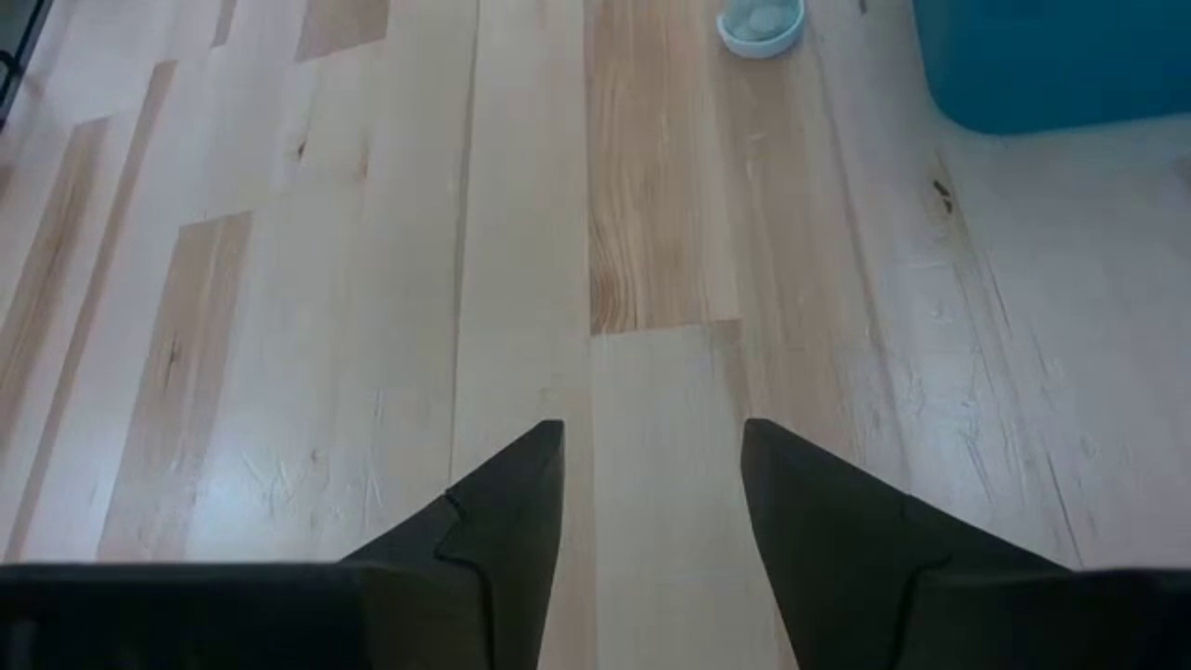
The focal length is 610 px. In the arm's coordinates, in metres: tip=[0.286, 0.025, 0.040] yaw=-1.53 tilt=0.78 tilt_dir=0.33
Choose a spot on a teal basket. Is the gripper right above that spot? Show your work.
Teal basket: pixel (1039, 64)
Spot straight below the gripper: (696, 487)
Gap right in the picture ≈ 0.089 m
Gap up in the picture ≈ 0.089 m
Picture right, in the arm's axes = (cos(yaw), sin(yaw)) = (cos(-1.53), sin(-1.53)) = (0.041, -0.999)
Picture up, in the arm's axes = (-sin(yaw), cos(yaw)) = (0.999, 0.041)
Move = gap right · picture right + gap up · picture up = 0.089 · (0.041, -0.999) + 0.089 · (0.999, 0.041) = (0.093, -0.085) m
New position = tip + move = (0.286, 0.025) + (0.093, -0.085) = (0.379, -0.060) m
Distance to move = √(0.093² + (-0.085)²) = 0.126 m
Lined up (within 0.02 m)? 0.126 ≥ 0.02, so no
